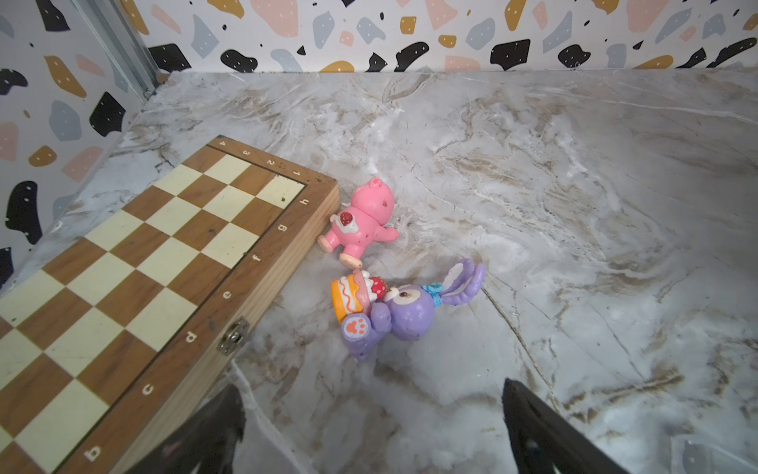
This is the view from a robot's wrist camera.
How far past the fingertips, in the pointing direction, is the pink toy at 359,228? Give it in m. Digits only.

0.107

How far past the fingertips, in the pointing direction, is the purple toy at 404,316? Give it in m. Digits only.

0.050

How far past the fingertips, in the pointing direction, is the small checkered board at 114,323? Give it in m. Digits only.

0.045

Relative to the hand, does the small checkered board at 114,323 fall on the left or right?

left

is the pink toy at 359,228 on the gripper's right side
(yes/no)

No.

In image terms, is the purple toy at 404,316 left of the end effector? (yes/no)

No.

